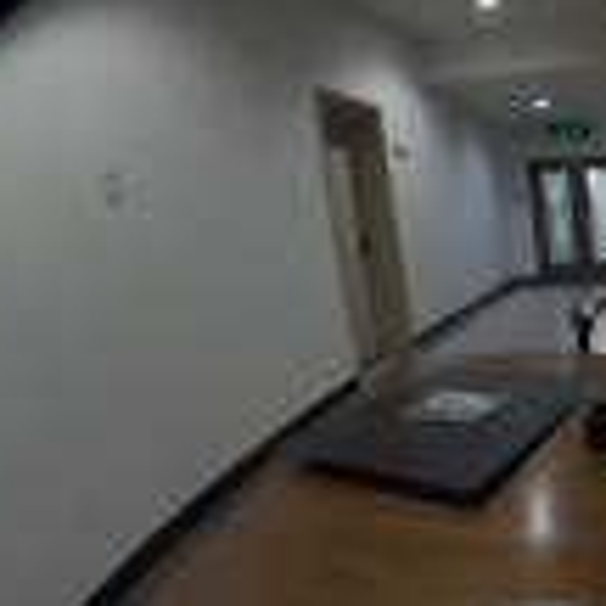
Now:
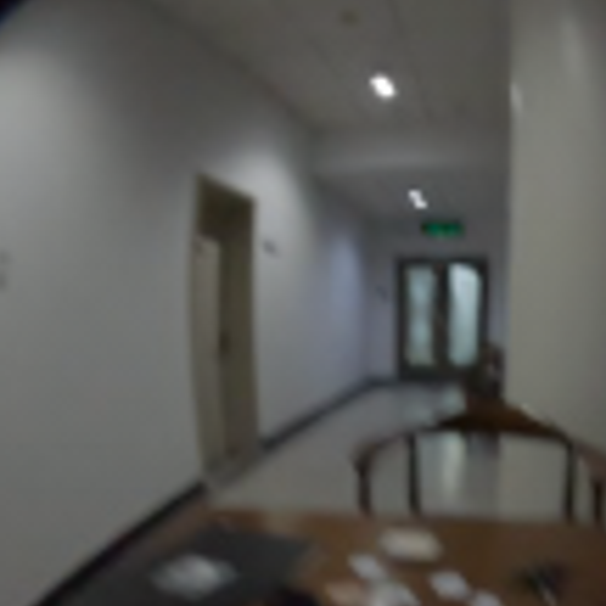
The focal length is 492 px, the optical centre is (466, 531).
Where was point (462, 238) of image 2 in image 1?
[592, 140]
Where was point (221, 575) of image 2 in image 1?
[499, 403]
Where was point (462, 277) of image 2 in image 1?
[597, 178]
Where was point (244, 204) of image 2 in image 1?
[368, 113]
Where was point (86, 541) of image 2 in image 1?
[241, 444]
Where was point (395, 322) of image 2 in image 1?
[534, 222]
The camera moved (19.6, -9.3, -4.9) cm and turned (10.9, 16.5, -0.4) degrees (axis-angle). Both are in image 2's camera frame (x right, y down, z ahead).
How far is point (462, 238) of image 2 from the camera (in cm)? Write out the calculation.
In image 1: (592, 140)
Lens distortion: too large to triangulate
Depth ≈ 613.5 cm
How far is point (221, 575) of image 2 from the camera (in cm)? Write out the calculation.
In image 1: (499, 403)
Lens distortion: too large to triangulate
Depth ≈ 56.9 cm
